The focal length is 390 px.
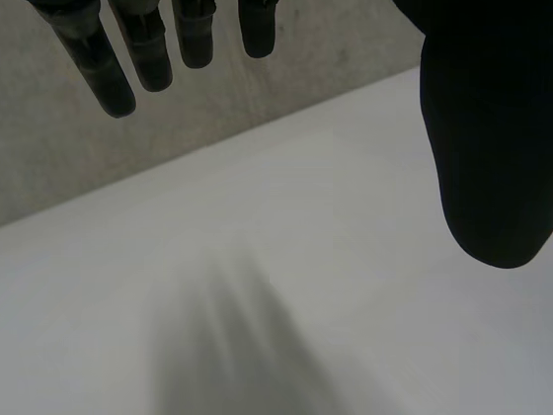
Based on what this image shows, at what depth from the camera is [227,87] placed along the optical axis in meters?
0.708

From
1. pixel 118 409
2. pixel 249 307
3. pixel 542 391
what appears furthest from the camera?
pixel 249 307

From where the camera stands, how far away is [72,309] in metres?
0.342

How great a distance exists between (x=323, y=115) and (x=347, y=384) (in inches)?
21.37

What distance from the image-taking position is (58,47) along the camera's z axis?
594 mm

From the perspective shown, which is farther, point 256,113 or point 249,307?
point 256,113

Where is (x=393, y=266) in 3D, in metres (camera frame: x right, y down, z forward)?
(0.084, 0.042, 0.280)

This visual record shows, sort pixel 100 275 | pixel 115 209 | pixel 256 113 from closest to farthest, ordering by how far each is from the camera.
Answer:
pixel 100 275, pixel 115 209, pixel 256 113

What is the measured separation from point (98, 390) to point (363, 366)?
0.169 meters

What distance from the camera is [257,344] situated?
0.248 meters

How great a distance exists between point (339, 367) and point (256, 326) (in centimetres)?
6.7

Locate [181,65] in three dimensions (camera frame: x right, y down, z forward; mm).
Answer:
(-165, -246, 664)

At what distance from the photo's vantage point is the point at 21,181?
639 millimetres

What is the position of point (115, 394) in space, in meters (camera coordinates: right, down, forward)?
(-0.102, 0.118, 0.242)

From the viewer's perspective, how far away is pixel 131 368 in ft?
0.849

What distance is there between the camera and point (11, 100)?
23.48 inches

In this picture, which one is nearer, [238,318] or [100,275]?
[238,318]

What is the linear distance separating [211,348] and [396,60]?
2.440 feet

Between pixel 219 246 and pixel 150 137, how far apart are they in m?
0.397

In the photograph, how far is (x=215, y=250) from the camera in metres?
0.366

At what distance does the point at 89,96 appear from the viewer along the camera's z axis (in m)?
0.633

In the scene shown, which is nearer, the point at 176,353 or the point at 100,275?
the point at 176,353

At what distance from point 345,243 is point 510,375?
15.1 centimetres
